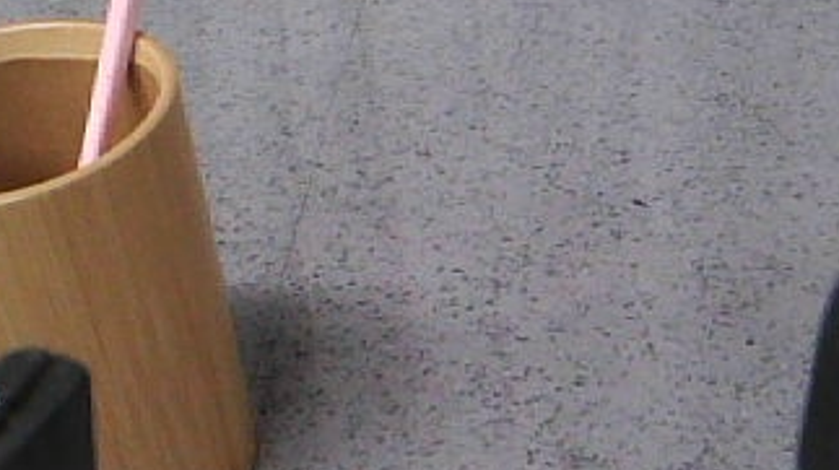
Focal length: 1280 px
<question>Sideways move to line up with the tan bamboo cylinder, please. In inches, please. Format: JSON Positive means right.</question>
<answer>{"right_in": -3.7}</answer>
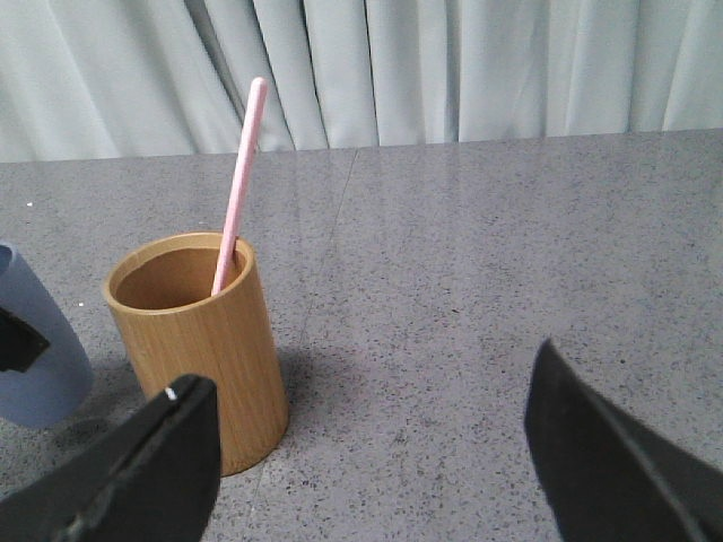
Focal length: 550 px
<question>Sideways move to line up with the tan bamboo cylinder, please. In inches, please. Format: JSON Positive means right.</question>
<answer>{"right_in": -3.7}</answer>
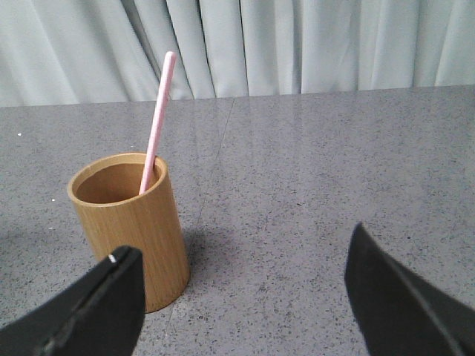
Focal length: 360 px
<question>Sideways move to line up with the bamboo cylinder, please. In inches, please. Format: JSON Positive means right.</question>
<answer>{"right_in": -3.7}</answer>
